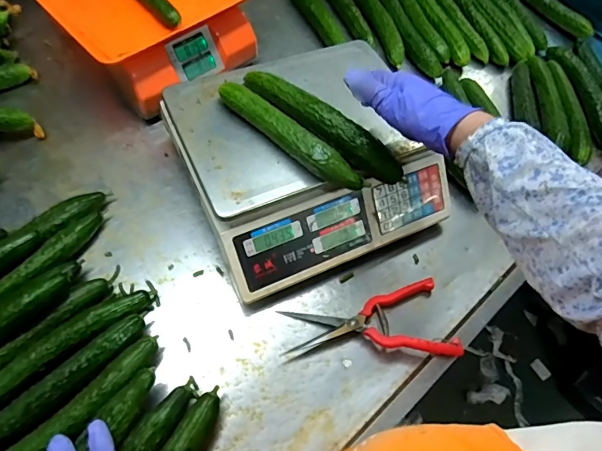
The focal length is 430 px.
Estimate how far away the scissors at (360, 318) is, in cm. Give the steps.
Edge pixels: (281, 354), (463, 354)
Physical span across the view ≈ 23.6 cm
Span in the image = 463 − 281 = 182 px
Distance from the camera = focal length × physical span ÷ span in the image = 430 × 23.6 ÷ 182 = 55.8 cm
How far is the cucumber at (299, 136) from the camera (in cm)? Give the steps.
Edge pixels: (221, 85), (361, 189)
Physical span across the view ≈ 21.5 cm
Span in the image = √((361 − 221)² + (189 − 85)²) = 174 px
Distance from the camera = focal length × physical span ÷ span in the image = 430 × 21.5 ÷ 174 = 53.1 cm
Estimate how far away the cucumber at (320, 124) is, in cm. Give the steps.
Edge pixels: (257, 71), (403, 181)
Physical span across the view ≈ 23.1 cm
Span in the image = √((403 − 257)² + (181 − 71)²) = 183 px
Distance from the camera = focal length × physical span ÷ span in the image = 430 × 23.1 ÷ 183 = 54.3 cm
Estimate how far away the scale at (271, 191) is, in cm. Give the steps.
Edge pixels: (220, 252), (443, 159)
Physical span across the view ≈ 34.5 cm
Span in the image = √((443 − 220)² + (252 − 159)²) = 242 px
Distance from the camera = focal length × physical span ÷ span in the image = 430 × 34.5 ÷ 242 = 61.3 cm
